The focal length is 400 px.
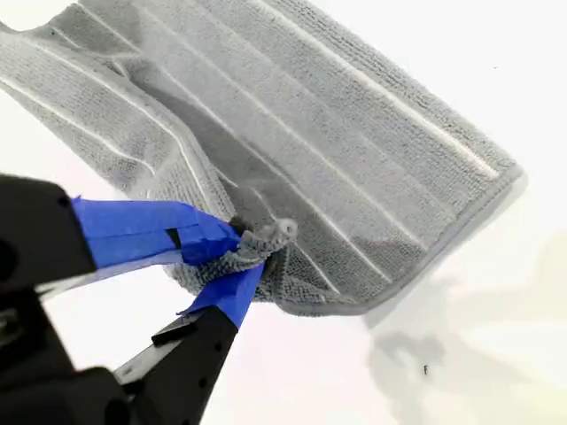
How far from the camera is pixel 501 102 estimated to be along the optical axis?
16.5cm

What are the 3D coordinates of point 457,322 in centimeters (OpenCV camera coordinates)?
(7.6, 4.9, 17.9)

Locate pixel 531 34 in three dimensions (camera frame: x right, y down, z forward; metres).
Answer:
(0.098, -0.072, 0.161)

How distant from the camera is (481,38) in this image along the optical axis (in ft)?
0.549

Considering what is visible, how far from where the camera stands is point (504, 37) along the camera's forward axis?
164 millimetres

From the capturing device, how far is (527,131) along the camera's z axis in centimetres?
16.2

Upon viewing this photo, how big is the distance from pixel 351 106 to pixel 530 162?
0.251 ft

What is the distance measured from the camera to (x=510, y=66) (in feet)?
0.536

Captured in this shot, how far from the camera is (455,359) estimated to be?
0.181 meters

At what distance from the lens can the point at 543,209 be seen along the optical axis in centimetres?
16.3

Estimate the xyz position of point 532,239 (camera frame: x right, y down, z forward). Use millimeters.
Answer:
(101, 11, 166)

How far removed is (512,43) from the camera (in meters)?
0.163

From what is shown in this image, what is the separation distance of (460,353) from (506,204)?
6.9cm

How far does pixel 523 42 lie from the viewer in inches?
6.37
